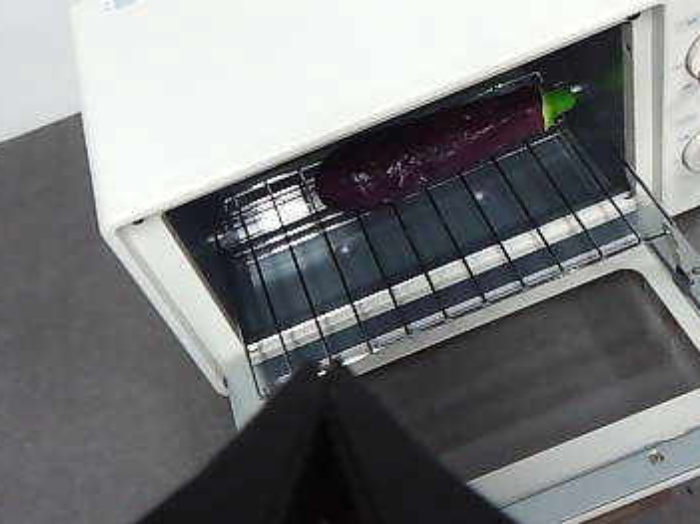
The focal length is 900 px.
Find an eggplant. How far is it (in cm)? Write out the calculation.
Position in the image: (435, 152)
Edges: (319, 194), (576, 93)
Span in the image = sqrt((576 - 319)^2 + (194 - 93)^2) = 276 px
True span: about 17.0 cm
Distance from the camera = focal length * true span / span in the image = 900 * 17.0 / 276 = 55.4 cm
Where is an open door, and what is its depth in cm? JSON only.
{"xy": [567, 389], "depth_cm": 54.3}
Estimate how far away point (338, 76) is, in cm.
46.2
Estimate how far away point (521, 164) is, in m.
0.61
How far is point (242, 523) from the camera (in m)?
0.09
